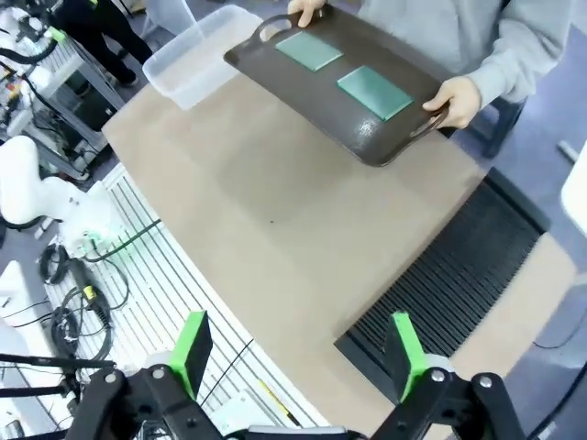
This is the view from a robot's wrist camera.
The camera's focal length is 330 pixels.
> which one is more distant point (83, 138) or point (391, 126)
Point (83, 138).
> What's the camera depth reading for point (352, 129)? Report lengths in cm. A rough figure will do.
About 50 cm.
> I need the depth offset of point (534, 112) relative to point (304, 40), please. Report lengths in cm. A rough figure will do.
About 95 cm.
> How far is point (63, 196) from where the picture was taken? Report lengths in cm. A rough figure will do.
About 73 cm.
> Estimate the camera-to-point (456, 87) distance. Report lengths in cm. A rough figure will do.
About 45 cm.
